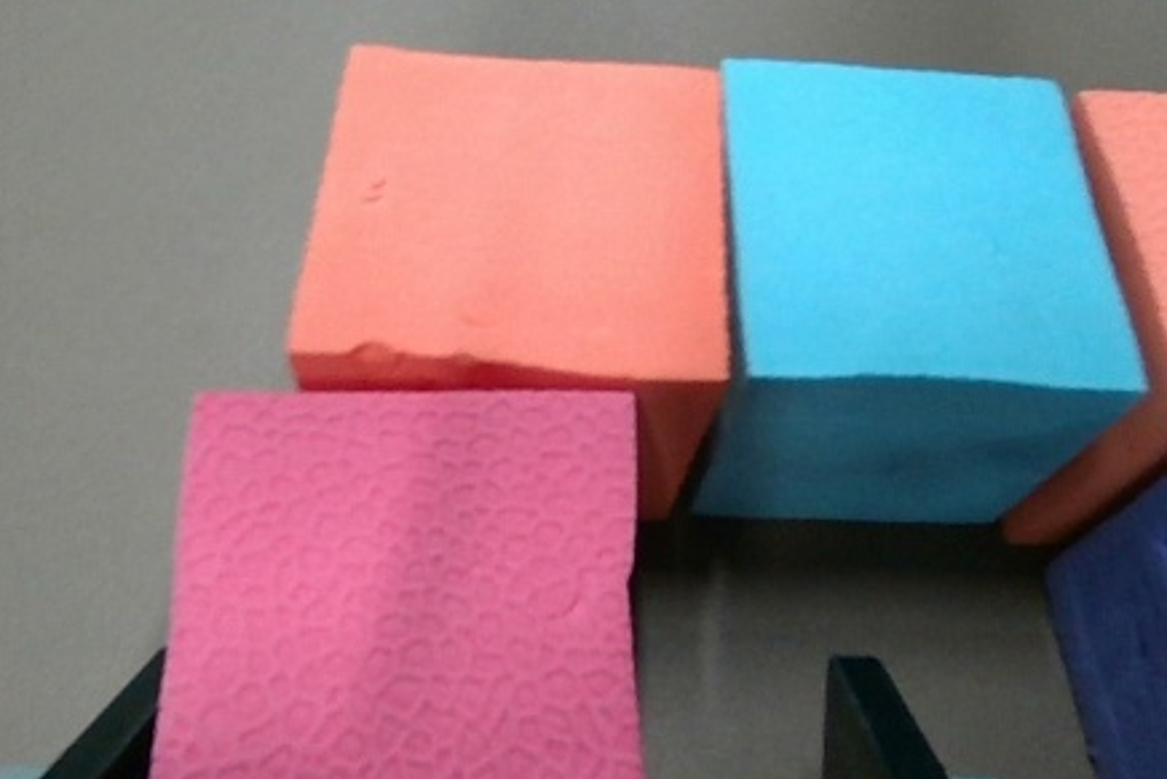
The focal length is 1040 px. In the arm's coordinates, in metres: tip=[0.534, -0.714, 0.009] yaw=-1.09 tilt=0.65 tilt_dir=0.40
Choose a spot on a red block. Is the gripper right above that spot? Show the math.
Red block: pixel (400, 638)
Going straight down, the gripper lands at: (523, 709)
Error right in the image ≈ -0.014 m
Error up in the image ≈ -0.002 m
Image right, in the arm's axes = (cos(yaw), sin(yaw)) = (cos(-1.09), sin(-1.09)) = (0.462, -0.887)
Image up, in the arm's axes = (-sin(yaw), cos(yaw)) = (0.887, 0.462)
Move = error right · image right + error up · image up = -0.014 · (0.462, -0.887) + (-0.002) · (0.887, 0.462) = (-0.008, 0.011) m
Target = tip + move = (0.534, -0.714) + (-0.008, 0.011) = (0.526, -0.703) m
Distance to move = √((-0.008)² + 0.011²) = 0.014 m
Lined up (within 0.02 m)? 0.014 < 0.02, so yes
